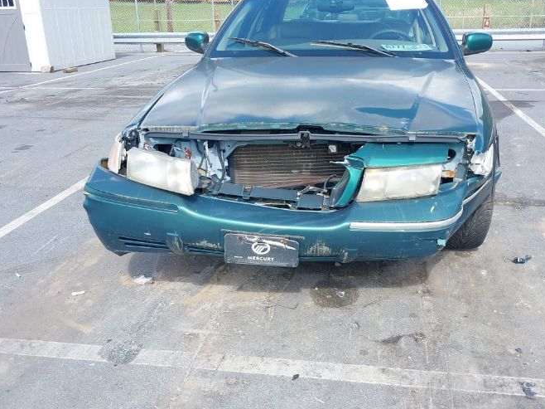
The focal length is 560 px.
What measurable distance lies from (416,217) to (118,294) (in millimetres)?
1862

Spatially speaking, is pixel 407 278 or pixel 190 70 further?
pixel 190 70

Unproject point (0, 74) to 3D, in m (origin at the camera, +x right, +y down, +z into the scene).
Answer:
(-6.92, -3.31, 14.57)

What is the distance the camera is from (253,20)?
4575 millimetres

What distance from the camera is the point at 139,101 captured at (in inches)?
381

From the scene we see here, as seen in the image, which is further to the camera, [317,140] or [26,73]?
[26,73]

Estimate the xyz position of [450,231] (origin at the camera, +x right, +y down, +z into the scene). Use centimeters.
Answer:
(90, 13, 279)

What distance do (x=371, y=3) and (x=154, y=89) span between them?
7368 millimetres

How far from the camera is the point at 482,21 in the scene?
18.6 meters

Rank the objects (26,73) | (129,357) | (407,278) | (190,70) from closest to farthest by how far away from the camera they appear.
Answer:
(129,357)
(407,278)
(190,70)
(26,73)

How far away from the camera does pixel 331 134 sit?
2.84 meters

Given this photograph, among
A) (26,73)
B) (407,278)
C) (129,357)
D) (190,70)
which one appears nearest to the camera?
(129,357)

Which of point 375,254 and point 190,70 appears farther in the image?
point 190,70

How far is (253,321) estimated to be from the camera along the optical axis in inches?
121

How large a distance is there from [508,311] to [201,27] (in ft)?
72.0

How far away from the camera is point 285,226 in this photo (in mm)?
2745

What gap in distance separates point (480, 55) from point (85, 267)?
46.7 feet

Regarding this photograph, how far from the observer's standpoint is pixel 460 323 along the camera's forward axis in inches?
117

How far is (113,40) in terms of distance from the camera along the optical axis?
18.1 metres

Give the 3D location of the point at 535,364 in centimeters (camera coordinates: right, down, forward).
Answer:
(125, 76, 262)

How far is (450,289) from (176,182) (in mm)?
1730

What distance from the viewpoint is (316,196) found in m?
2.90

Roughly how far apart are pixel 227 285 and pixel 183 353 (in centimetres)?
69
